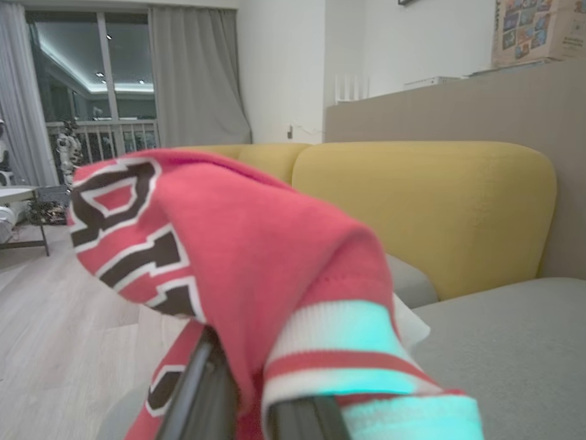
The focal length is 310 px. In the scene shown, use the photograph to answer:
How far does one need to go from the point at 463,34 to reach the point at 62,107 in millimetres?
3782

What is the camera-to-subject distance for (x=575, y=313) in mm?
665

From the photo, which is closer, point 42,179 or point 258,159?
point 258,159

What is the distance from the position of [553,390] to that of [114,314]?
56.37 inches

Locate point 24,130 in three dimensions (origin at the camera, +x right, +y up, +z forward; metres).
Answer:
(-2.740, 0.916, 2.903)

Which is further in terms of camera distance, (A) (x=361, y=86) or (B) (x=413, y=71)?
(A) (x=361, y=86)

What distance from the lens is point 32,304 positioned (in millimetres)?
1378

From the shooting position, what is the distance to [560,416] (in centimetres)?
41.8

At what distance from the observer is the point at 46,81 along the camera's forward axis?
3133 millimetres

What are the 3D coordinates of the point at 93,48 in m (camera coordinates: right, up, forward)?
(-2.228, 1.937, 3.290)

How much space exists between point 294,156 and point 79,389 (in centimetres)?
149.7

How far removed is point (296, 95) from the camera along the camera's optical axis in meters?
2.450

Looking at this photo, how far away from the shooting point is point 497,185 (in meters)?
0.842

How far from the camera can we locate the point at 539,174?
0.868 metres

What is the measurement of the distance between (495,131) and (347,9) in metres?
1.481

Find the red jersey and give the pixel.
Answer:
(240, 246)

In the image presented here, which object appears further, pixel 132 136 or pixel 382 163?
pixel 132 136

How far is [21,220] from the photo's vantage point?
2.795m
